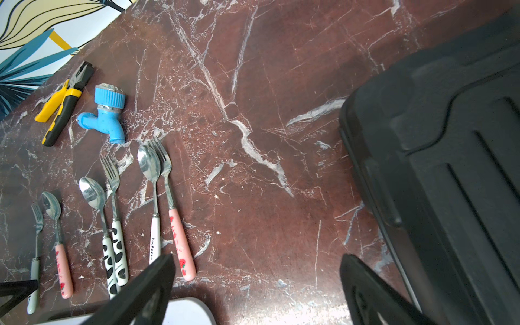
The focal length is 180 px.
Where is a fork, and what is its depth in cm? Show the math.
Position in the image: (187, 263)
Edge pixels: (157, 137), (191, 280)
Size in pixels = √((191 - 157)² + (280 - 137)²) = 147 px
True size ≈ 18.1 cm
Depth = focal length · true size / size in pixels = 180 · 18.1 / 147 = 22.2 cm
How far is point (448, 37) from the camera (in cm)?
16.5
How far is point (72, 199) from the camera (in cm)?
32.7
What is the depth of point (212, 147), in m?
0.238
